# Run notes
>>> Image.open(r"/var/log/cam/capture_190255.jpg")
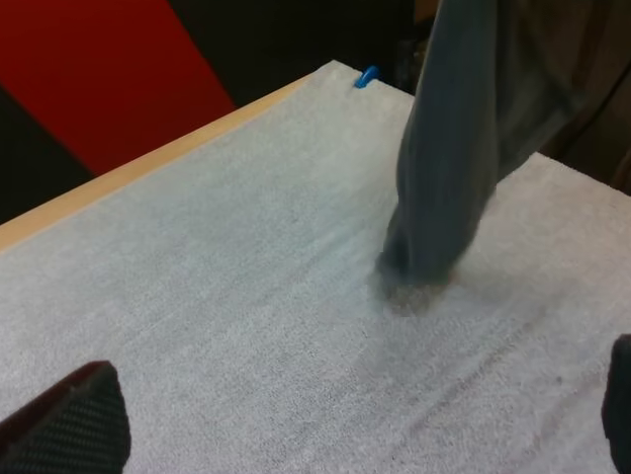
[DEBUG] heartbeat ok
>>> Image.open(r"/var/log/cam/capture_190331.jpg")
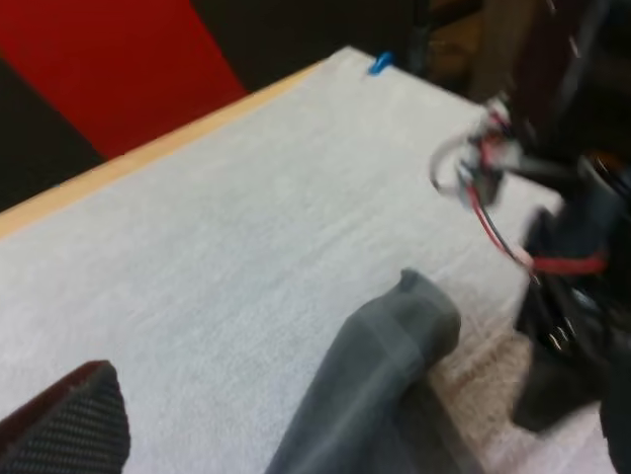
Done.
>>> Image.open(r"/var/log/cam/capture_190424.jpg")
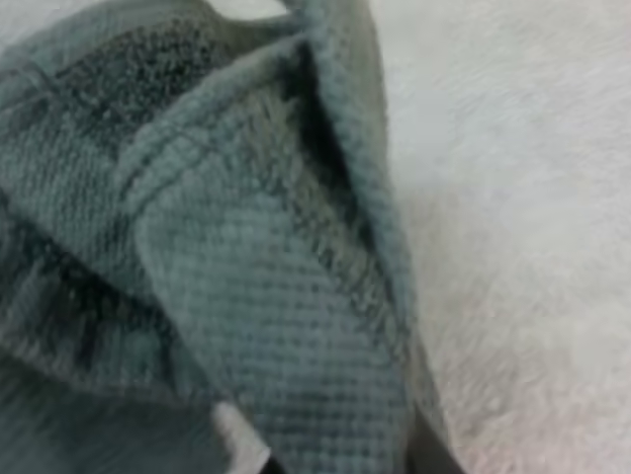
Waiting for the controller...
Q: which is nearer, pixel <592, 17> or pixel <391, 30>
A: Pixel <391, 30>.
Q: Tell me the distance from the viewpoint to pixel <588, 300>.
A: 33.8 cm.
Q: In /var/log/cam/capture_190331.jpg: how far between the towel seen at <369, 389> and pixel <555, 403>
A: 14.0 cm.
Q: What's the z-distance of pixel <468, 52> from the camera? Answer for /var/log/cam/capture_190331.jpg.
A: 174.1 cm.
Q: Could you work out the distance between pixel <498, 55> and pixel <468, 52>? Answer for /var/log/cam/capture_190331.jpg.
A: 14.4 cm.
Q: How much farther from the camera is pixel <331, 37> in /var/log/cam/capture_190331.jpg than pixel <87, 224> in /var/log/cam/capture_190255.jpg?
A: 49.3 cm.
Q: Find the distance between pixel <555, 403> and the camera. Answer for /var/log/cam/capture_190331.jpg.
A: 32.8 cm.
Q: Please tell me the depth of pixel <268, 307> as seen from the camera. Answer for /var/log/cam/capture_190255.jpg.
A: 56.4 cm.
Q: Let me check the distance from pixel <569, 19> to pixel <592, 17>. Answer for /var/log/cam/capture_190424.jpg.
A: 1.6 cm.
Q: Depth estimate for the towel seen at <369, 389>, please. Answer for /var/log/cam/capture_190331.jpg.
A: 43.2 cm.
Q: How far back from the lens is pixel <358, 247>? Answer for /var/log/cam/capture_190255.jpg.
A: 61.5 cm.
